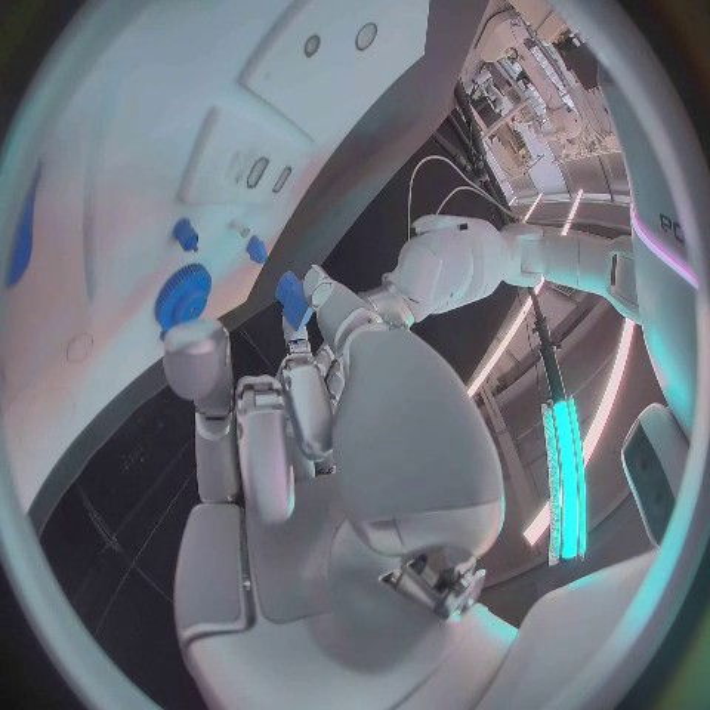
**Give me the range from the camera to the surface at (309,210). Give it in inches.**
10.8

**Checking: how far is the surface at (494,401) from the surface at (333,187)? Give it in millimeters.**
2846

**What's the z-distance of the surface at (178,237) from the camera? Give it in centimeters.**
10.0

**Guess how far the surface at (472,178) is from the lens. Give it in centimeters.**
47.0

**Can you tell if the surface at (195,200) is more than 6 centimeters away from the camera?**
yes

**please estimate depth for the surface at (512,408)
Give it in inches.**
88.5

